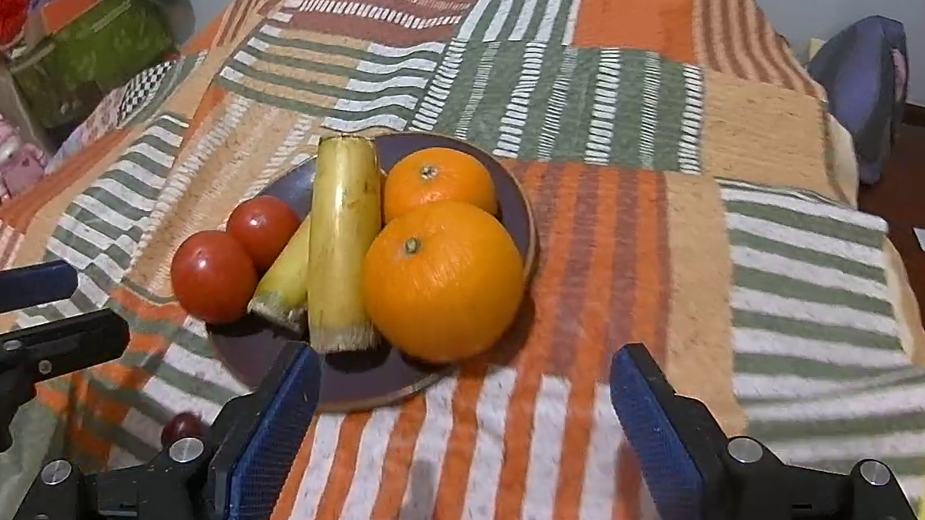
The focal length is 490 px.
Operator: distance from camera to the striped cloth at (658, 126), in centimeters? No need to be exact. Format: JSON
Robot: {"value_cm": 34}
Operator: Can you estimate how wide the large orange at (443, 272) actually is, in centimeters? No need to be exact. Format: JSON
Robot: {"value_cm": 6}
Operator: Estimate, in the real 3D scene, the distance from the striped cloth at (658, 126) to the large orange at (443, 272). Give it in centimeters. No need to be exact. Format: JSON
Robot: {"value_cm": 25}
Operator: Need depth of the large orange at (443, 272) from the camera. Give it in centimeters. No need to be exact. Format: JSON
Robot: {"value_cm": 18}
